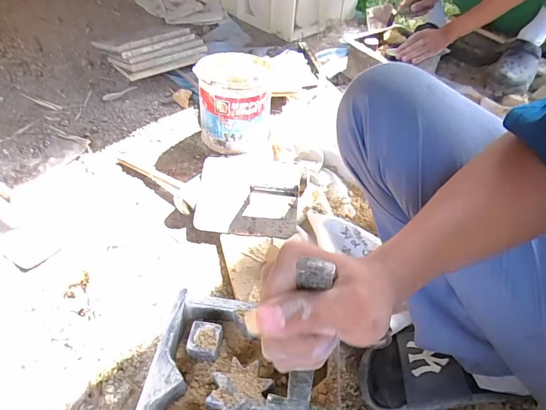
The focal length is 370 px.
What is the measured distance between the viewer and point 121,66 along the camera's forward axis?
44.06 inches

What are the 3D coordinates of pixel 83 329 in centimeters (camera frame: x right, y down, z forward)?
(-31.3, 20.5, 61.0)

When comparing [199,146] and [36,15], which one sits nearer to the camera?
[199,146]

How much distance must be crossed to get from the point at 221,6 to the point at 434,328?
135.3 centimetres

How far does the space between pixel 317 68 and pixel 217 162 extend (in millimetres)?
631

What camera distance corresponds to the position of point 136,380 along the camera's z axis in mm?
556

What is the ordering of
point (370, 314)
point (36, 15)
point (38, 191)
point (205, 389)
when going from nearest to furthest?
point (370, 314)
point (205, 389)
point (38, 191)
point (36, 15)

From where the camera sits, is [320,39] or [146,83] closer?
[146,83]

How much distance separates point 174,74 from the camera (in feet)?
3.76

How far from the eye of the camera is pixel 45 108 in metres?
1.04

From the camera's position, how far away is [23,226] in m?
0.76

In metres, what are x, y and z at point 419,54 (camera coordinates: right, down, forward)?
(0.435, -0.448, 1.097)

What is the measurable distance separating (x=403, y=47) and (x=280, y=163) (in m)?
0.60

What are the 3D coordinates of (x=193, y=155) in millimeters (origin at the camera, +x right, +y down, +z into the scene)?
(-200, -124, 925)

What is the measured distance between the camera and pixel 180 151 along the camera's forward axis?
3.057 feet

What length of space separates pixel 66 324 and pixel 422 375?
56.4 cm

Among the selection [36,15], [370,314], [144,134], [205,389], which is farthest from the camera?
[36,15]

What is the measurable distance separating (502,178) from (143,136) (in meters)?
0.85

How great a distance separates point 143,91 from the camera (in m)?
1.11

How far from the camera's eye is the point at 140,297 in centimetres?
65.2

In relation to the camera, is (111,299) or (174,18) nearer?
(111,299)

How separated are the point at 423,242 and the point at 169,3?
63.42 inches

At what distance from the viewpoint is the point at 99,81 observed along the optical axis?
1.13 meters
